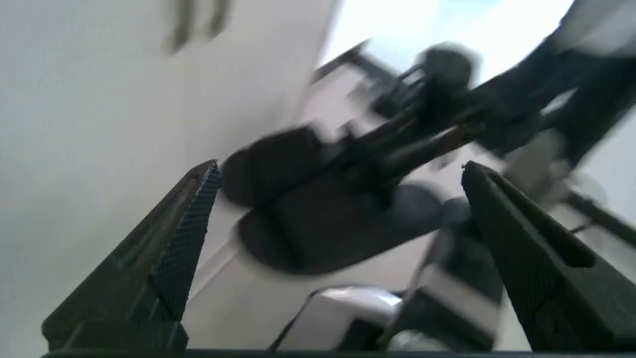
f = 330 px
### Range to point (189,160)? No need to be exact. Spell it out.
thirty-four centimetres

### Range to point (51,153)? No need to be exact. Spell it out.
twenty-one centimetres

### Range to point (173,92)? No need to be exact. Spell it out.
twenty-eight centimetres

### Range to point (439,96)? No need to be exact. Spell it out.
thirty-three centimetres

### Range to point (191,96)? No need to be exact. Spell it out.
thirty centimetres

